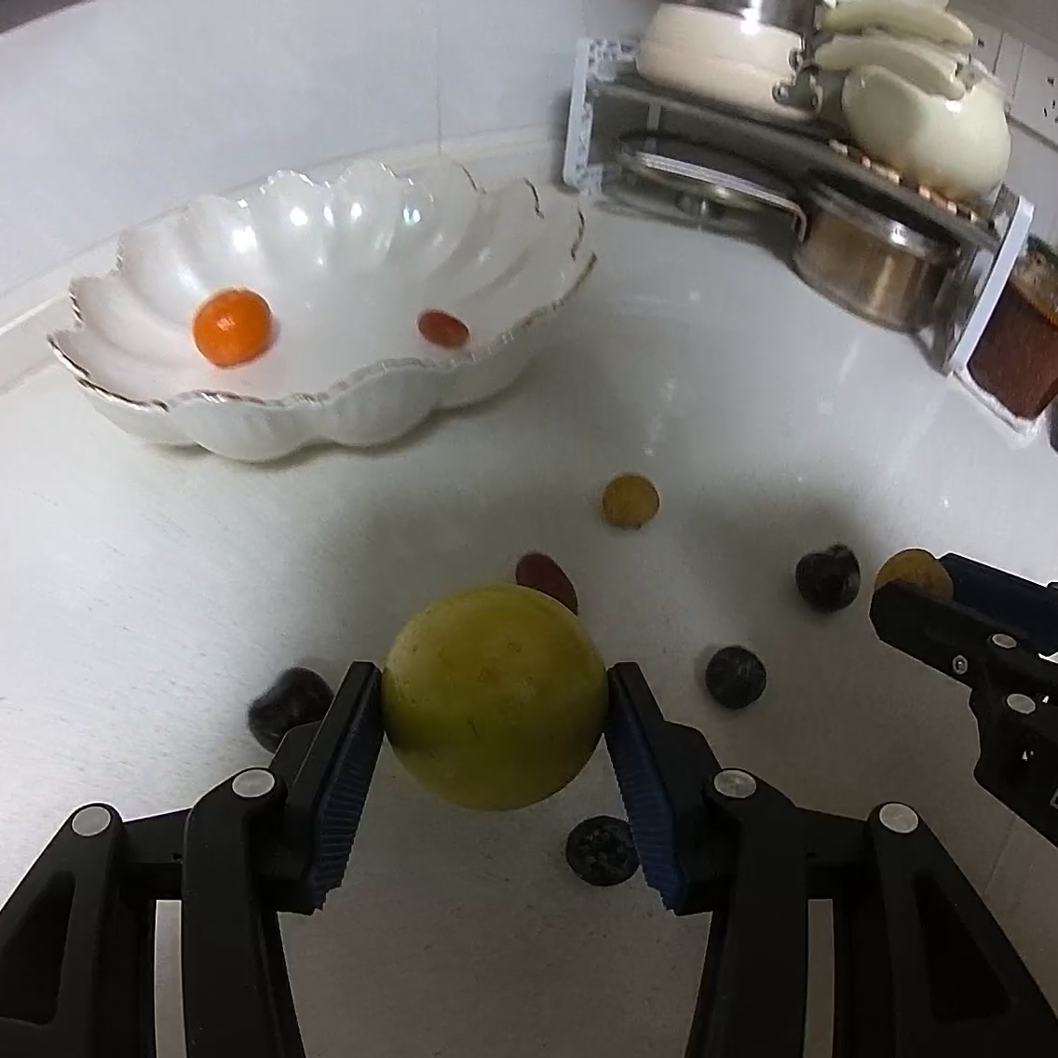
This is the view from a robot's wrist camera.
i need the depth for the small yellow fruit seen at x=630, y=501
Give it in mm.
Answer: About 223 millimeters
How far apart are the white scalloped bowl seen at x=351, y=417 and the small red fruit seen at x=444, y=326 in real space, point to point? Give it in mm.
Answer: About 115 millimeters
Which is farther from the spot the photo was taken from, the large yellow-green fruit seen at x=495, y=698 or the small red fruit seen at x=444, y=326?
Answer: The small red fruit
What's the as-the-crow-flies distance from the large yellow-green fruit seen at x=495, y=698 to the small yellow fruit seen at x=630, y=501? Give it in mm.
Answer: About 145 millimeters
